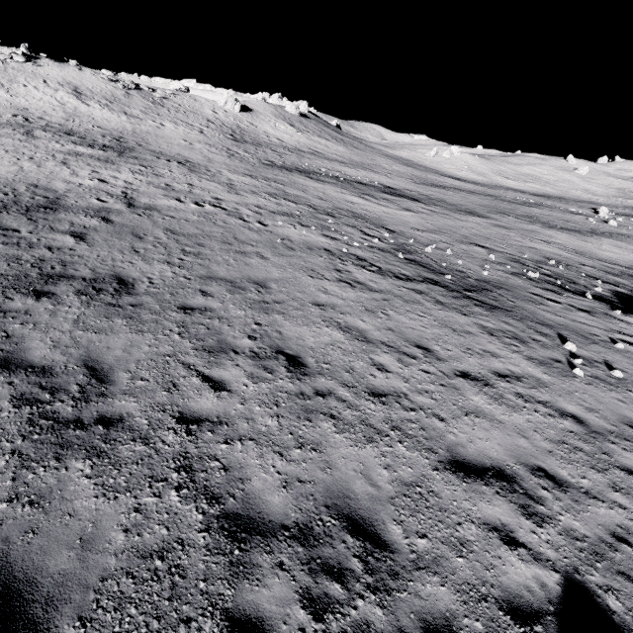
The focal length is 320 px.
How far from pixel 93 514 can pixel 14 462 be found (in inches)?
62.2

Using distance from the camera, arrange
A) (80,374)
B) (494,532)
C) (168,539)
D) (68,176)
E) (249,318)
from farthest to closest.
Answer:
(68,176), (249,318), (80,374), (494,532), (168,539)

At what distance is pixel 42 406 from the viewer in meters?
5.56

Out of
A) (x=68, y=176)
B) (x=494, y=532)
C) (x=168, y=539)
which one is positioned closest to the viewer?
(x=168, y=539)

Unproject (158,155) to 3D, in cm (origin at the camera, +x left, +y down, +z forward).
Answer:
(1326, -1350, 2659)

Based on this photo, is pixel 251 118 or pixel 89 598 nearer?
pixel 89 598

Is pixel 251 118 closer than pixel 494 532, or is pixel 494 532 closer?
pixel 494 532

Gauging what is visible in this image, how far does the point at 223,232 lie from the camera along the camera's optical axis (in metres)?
14.8

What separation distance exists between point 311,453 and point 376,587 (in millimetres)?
2122

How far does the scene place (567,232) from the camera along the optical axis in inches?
1296

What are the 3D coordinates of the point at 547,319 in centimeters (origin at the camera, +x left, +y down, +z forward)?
(-942, 14, 1291)

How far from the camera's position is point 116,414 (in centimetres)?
573

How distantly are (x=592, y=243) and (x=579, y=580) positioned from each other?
35954 millimetres

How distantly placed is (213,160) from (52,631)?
32.8m

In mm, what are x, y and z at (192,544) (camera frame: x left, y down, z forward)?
(1661, 3050, 4234)

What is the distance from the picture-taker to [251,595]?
389cm

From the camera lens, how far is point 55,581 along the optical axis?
12.0 ft

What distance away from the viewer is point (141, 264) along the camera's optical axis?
35.7 feet

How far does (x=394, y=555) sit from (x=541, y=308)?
1335 centimetres

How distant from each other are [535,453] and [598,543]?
170 centimetres

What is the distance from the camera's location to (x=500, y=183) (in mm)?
79750

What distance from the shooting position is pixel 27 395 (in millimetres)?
5707

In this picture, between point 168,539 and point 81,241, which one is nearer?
point 168,539
